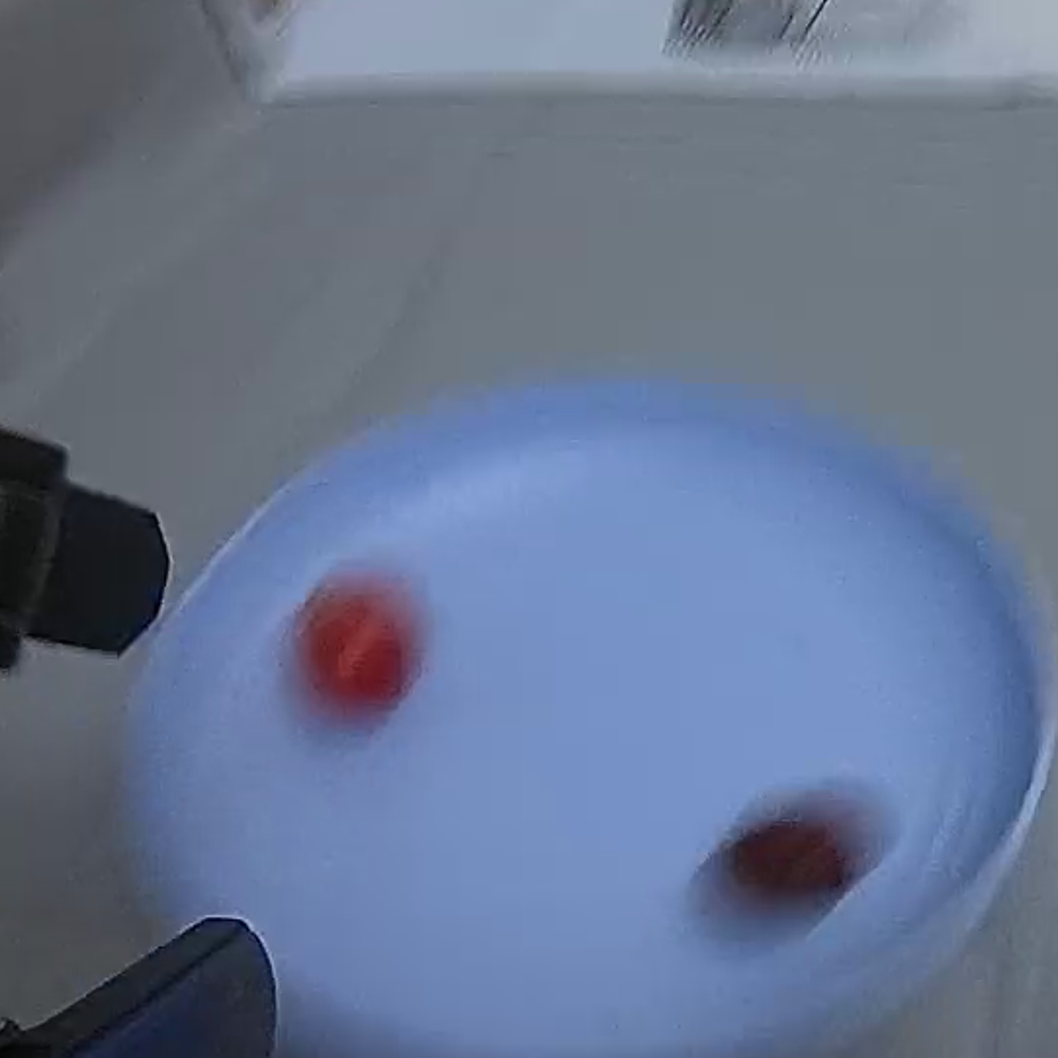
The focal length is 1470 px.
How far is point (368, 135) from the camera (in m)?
0.539
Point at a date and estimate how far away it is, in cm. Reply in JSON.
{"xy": [794, 855], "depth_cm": 29.4}
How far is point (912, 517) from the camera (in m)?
0.346
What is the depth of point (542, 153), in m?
0.520
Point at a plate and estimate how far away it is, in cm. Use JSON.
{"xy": [667, 464], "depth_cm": 37.3}
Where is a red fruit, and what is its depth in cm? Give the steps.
Pixel: (358, 640)
Edge pixels: (355, 575), (355, 722)
Span in the image = 722 - 575 = 147 px
Actual span ≈ 3.4 cm
Depth = focal length * actual span / span in the image = 1470 * 3.4 / 147 = 34.0 cm
